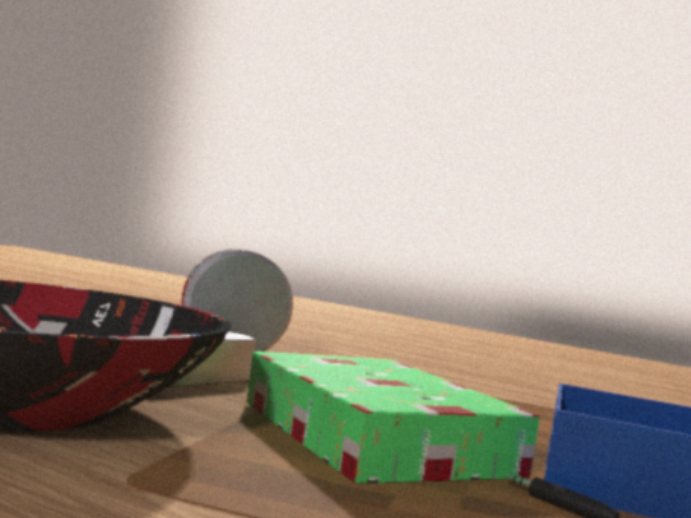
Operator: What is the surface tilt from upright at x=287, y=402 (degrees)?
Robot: 0
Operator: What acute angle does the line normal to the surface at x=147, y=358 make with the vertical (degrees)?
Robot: 59
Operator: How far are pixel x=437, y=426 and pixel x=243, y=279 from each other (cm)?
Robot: 28
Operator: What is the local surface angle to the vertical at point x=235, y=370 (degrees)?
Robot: 0
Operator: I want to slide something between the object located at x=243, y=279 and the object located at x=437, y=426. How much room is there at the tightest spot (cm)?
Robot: 14
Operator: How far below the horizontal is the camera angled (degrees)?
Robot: 0
